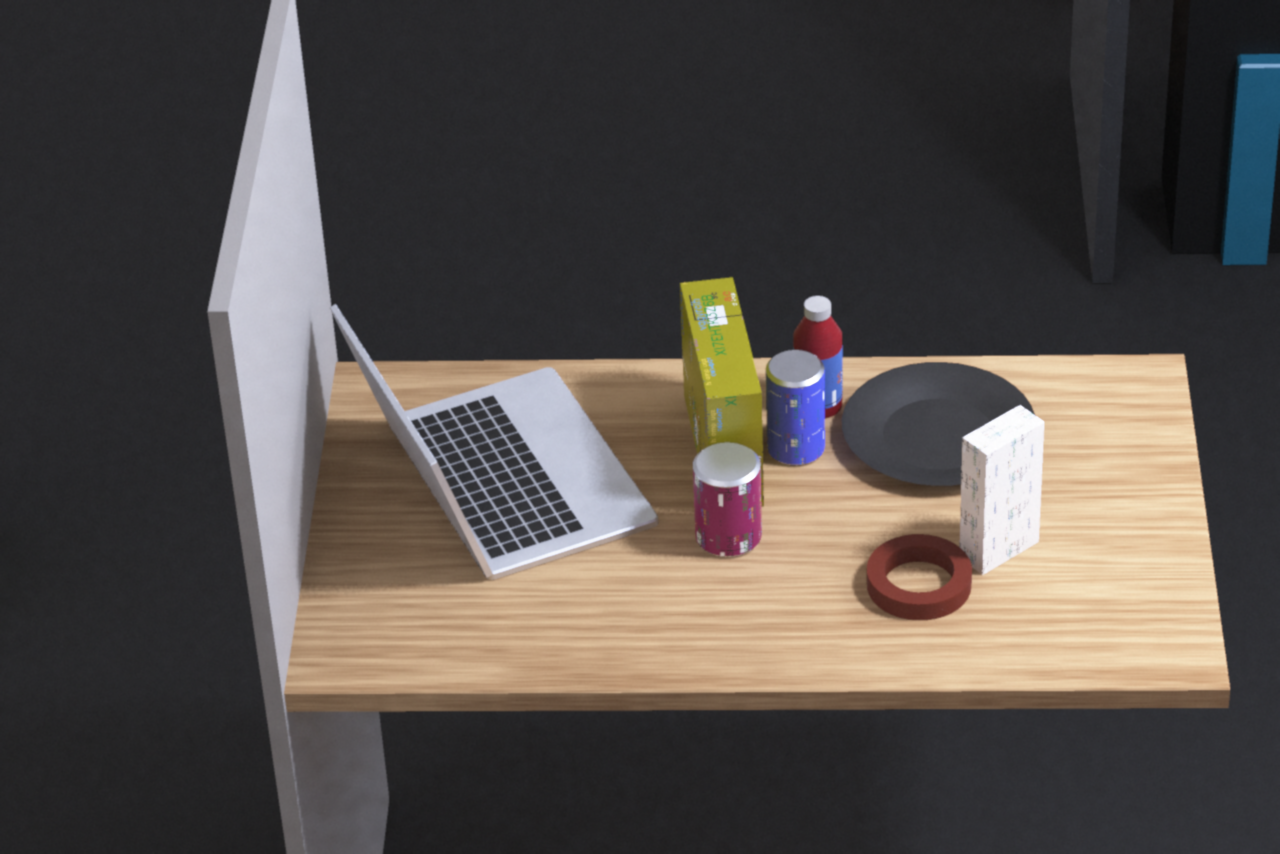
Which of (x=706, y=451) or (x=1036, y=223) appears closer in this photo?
(x=706, y=451)

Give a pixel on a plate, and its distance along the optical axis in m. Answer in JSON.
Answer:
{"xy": [924, 418], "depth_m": 4.077}

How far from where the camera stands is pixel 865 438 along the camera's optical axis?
4041 millimetres

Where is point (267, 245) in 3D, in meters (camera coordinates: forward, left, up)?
(3.683, 0.388, 0.189)

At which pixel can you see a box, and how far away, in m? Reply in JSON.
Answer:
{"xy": [1001, 488], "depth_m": 3.812}

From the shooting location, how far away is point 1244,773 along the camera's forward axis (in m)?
4.672

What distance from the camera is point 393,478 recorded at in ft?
13.244

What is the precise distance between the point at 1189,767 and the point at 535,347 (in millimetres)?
1291

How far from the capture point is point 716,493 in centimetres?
385.0

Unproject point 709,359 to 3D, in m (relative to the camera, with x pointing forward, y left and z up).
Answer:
(3.916, -0.077, 0.075)

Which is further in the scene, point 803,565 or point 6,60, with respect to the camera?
point 6,60

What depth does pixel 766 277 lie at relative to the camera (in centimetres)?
554.1

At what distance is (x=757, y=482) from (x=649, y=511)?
154mm

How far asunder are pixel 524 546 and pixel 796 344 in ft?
1.311

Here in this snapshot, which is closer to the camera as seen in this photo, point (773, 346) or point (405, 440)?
point (405, 440)

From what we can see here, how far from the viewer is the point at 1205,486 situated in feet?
16.793

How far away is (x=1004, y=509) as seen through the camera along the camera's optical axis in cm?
383.6

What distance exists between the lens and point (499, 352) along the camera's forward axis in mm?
5420

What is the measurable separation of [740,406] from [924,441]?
0.276 m
